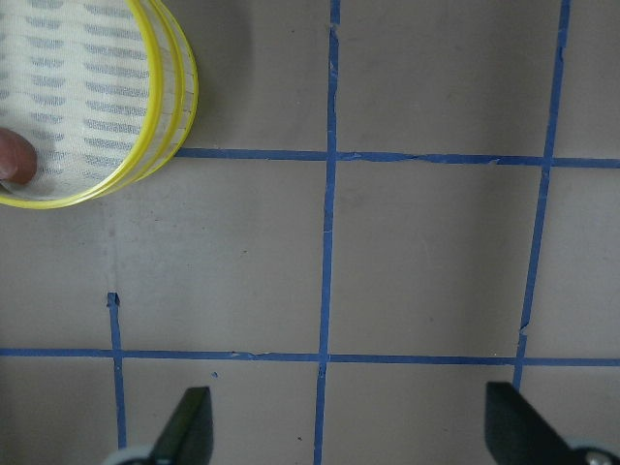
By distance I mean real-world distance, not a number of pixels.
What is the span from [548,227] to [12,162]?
1.753ft

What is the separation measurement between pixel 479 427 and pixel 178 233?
1.407ft

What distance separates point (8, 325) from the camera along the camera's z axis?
0.516 m

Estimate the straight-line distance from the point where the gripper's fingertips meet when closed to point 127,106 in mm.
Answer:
330

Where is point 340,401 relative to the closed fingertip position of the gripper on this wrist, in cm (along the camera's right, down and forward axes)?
(2.3, 14.4, 38.2)

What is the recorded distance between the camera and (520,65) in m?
0.463

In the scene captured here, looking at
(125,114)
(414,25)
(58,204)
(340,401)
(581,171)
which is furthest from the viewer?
(340,401)

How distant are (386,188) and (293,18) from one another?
0.650 ft

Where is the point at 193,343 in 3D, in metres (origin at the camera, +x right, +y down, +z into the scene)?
(-0.138, 0.128, 0.525)

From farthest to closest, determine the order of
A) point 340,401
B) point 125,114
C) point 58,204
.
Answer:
point 340,401 > point 125,114 > point 58,204

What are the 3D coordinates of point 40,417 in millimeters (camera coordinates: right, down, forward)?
(-327, 221, 539)

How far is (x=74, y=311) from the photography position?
20.25 inches

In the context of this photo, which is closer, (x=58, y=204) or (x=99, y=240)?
(x=58, y=204)

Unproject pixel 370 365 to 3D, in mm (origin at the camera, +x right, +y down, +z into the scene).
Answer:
(70, 156, 534)

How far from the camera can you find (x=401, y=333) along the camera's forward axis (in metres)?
0.526

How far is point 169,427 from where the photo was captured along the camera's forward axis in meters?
0.121

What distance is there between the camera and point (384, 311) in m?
0.520

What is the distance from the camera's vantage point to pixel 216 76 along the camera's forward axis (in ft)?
1.525

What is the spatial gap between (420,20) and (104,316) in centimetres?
47.0

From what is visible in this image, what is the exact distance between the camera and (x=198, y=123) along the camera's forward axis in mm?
474

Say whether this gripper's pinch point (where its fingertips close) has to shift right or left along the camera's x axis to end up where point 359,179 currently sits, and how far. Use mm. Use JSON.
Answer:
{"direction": "right", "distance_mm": 40}

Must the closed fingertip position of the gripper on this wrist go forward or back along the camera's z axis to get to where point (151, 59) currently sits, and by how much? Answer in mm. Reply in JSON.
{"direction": "forward", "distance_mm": 182}

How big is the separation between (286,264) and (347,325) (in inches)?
4.01

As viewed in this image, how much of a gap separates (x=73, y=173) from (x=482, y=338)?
46.8cm

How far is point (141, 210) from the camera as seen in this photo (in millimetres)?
493

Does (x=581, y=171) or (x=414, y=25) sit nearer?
(x=414, y=25)

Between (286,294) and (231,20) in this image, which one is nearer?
(231,20)
